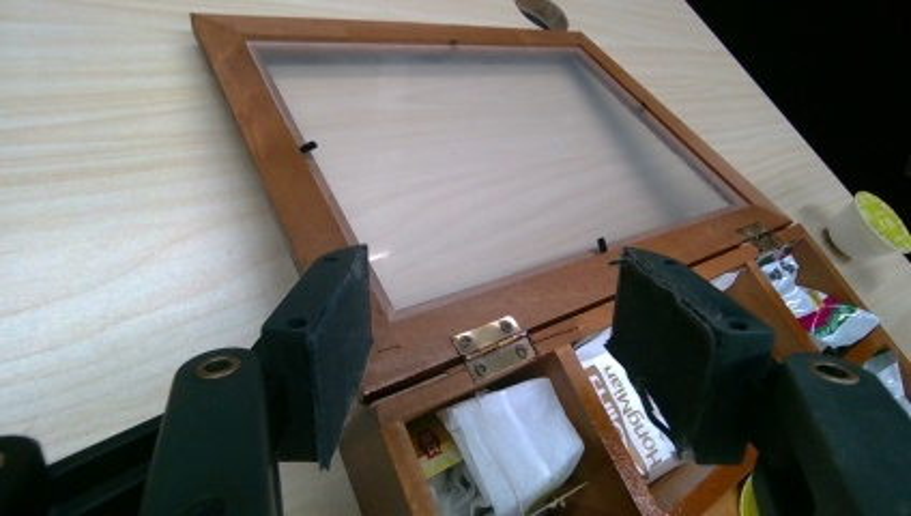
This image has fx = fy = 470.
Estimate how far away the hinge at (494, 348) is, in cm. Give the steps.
Physical size ≈ 1.5 cm
Edge pixels: (484, 325), (504, 370)
Apparent size = √((504 − 484)² + (370 − 325)²) = 49 px
Distance from the camera = focal length × physical size / apparent size = 470 × 1.5 / 49 = 14.4 cm
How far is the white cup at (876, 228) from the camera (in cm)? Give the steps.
Physical size ≈ 4.5 cm
Edge pixels: (849, 256), (893, 212)
Apparent size = √((893 − 849)² + (256 − 212)²) = 62 px
Distance from the camera = focal length × physical size / apparent size = 470 × 4.5 / 62 = 34.1 cm
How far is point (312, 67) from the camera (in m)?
0.239
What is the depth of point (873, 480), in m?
0.046
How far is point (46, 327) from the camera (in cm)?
14.2
